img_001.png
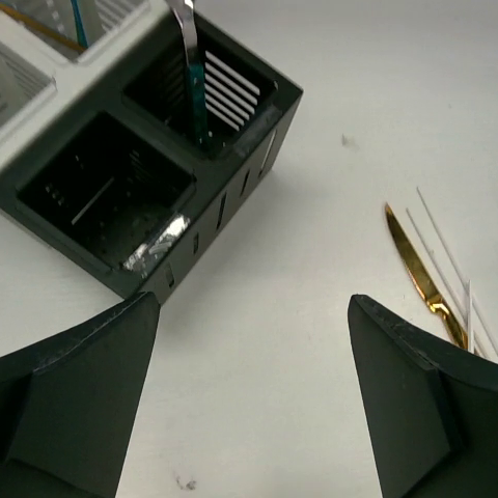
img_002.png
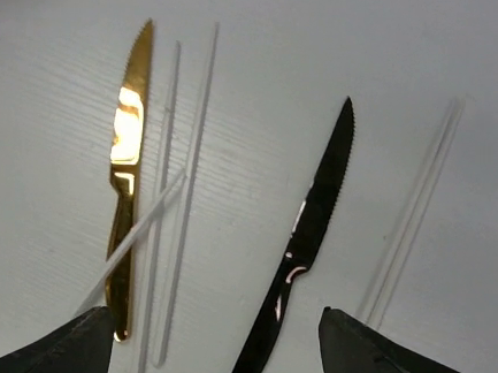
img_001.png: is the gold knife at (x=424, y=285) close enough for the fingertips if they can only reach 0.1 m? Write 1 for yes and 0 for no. 0
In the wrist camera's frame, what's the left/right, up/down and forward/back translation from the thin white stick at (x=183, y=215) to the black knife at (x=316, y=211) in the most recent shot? 0.08 m right / 0.00 m up / 0.00 m back.
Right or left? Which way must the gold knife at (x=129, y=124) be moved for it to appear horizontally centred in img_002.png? Right.
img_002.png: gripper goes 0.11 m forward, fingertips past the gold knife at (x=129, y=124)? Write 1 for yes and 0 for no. 0
